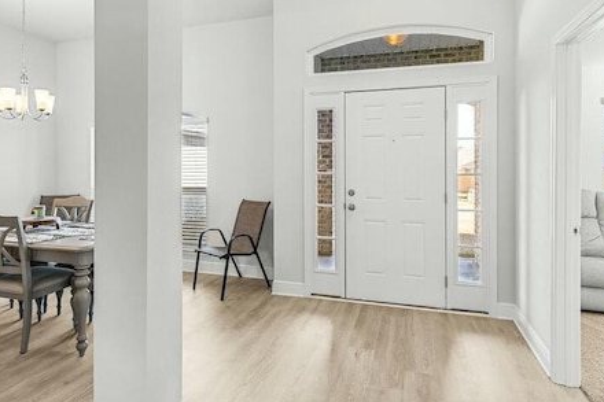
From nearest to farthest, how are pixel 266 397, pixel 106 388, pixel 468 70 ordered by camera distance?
1. pixel 106 388
2. pixel 266 397
3. pixel 468 70

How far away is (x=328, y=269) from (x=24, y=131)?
13.7 feet

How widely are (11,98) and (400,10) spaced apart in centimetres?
348

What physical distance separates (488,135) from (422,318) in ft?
5.46

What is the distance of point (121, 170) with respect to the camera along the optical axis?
1.74m

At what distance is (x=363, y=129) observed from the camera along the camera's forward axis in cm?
406

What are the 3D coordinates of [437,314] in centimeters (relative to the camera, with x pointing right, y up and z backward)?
(115, -97, -387)

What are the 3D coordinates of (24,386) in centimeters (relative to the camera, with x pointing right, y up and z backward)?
(-160, -106, -244)

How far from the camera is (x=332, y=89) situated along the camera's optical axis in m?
4.08

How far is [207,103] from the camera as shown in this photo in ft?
16.4

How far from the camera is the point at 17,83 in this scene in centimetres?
500

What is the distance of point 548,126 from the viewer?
2787 millimetres

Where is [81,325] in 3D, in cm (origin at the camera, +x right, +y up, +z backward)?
(-147, -83, -283)

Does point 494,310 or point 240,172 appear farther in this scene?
point 240,172

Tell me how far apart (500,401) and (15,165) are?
5.52 meters

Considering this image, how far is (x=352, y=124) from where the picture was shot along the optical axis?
4.08 m

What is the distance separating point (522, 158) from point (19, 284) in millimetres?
3819

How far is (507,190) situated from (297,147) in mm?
1889

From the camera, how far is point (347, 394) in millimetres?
2482

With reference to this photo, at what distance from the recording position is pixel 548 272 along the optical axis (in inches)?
112

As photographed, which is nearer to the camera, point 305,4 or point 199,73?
point 305,4

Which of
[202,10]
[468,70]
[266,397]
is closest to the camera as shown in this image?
[266,397]
